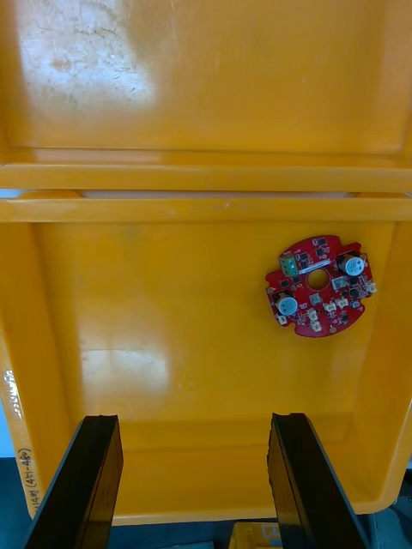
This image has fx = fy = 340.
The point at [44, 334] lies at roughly 28.7 centimeters from the camera.
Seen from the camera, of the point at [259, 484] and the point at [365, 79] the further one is the point at [259, 484].
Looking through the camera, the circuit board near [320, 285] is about 29.9 centimeters away.
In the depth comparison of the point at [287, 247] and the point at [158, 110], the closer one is the point at [158, 110].
